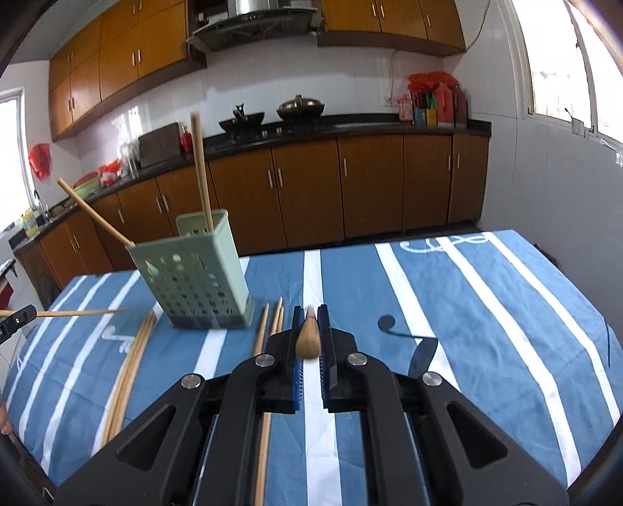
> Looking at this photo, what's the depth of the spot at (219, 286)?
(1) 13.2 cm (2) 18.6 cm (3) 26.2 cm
3
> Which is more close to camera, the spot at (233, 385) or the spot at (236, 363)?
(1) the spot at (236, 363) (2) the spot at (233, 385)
2
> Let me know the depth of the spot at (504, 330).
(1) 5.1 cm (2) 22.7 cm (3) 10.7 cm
2
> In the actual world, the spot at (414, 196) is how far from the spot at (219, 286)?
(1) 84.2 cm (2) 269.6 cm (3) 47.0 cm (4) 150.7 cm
4
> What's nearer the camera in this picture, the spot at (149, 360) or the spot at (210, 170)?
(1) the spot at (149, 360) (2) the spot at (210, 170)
1
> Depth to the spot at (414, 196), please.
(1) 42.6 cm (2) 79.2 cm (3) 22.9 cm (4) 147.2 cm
4
